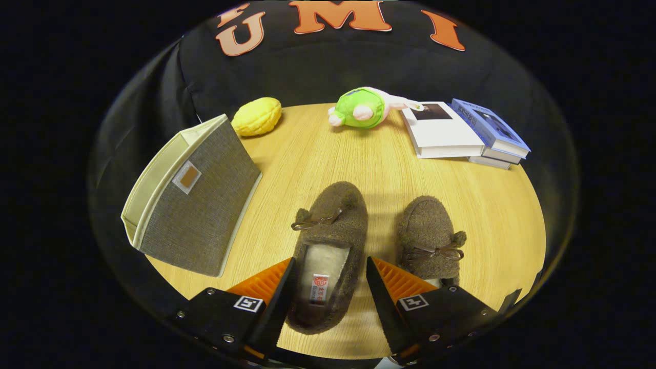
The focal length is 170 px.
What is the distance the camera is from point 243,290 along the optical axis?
7.8 centimetres

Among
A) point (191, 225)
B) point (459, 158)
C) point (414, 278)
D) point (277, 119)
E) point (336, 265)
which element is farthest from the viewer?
point (277, 119)

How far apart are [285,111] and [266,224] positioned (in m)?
0.532

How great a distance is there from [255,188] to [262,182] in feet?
0.068

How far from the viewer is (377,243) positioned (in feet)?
0.757

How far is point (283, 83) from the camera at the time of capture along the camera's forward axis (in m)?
0.545

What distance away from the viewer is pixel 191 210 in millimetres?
165

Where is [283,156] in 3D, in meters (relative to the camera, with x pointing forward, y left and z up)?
(0.389, 0.120, 0.097)

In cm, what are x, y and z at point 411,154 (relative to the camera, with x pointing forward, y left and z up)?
(33.9, -17.5, 9.6)

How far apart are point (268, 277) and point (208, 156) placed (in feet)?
0.666

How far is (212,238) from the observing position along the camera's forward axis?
206mm

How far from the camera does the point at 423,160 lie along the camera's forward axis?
324 mm

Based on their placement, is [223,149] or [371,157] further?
[371,157]

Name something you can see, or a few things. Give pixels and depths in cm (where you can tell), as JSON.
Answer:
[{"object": "round table", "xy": [503, 205]}, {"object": "storage box", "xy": [197, 197], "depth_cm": 17.4}]

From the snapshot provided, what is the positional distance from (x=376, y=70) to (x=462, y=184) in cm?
53.9

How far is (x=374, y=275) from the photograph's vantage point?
11.6 cm

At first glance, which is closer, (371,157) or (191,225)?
(191,225)

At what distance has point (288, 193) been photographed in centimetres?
31.5
